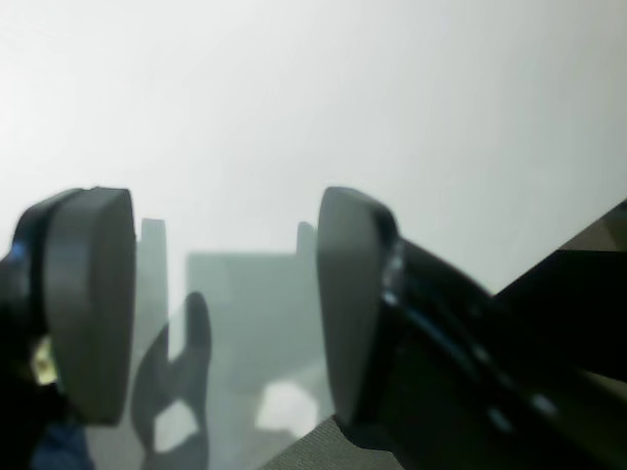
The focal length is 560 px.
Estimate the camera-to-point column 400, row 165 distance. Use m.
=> about 0.182 m
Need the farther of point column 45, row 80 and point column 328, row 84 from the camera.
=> point column 328, row 84
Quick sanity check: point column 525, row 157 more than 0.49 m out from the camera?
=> no
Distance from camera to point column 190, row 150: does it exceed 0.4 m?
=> no
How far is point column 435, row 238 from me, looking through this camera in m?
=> about 0.188 m
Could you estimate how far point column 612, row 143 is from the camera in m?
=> about 0.211 m
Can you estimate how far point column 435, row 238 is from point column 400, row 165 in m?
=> about 0.027 m
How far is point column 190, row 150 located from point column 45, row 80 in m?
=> about 0.042 m
